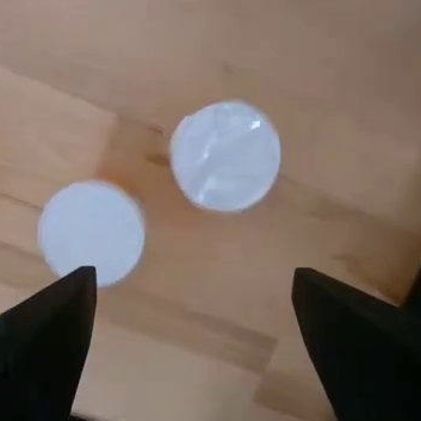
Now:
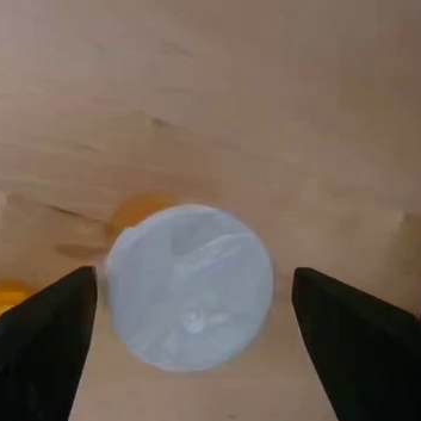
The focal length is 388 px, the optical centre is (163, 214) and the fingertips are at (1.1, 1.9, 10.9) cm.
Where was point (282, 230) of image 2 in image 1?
[315, 157]
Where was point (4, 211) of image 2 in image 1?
[114, 126]
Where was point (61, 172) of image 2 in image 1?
[155, 100]
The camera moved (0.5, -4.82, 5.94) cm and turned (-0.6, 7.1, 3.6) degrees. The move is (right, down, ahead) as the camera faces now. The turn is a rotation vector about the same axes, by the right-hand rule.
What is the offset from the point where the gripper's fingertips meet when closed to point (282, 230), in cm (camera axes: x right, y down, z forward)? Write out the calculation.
In image 1: (315, 157)
Lens distortion: small
Without the rotation = (315, 157) rotated by (0.6, -7.1, -3.6) degrees = (258, 148)
Parallax in y = 148 - 230 = -82 px
Pixels from centre = 148 - 214 = -66 px
Depth = (focal length * move down - pixels from centre * move ahead) / parallax = (388 * (-4.82) - (-66) * 5.94) / (-82) = (-1870.16 - (-392.04)) / (-82) = -1478.12 / (-82) = 18.0 cm
Right of the camera = (x - centre x) * depth / focal length = (282 - 163) * 18.0 / 388 = 5.5 cm
Down from the camera = (y - centre y) * depth / focal length = (230 - 214) * 18.0 / 388 = 0.7 cm
From the fingertips = (right, down, depth) - fingertips = (5.5, 0.7, 18.0) - (1.1, 1.9, 10.9) = (4.4, -1.2, 7.1) cm
Between the fingers? no
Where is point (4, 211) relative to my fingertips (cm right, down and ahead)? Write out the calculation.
In image 1: (114, 126)
Lens distortion: small
Without the rotation = (114, 126) rotated by (0.6, -7.1, -3.6) degrees = (58, 124)
Parallax in y = 124 - 211 = -87 px
Pixels from centre = 124 - 214 = -90 px
Depth = (focal length * move down - pixels from centre * move ahead) / parallax = (388 * (-4.82) - (-90) * 5.94) / (-87) = (-1870.16 - (-534.6)) / (-87) = -1335.56 / (-87) = 15.4 cm
Right of the camera = (x - centre x) * depth / focal length = (4 - 163) * 15.4 / 388 = -6.3 cm
Down from the camera = (y - centre y) * depth / focal length = (211 - 214) * 15.4 / 388 = -0.1 cm
From the fingertips = (right, down, depth) - fingertips = (-6.3, -0.1, 15.4) - (1.1, 1.9, 10.9) = (-7.4, -2.0, 4.5) cm
Between the fingers? no
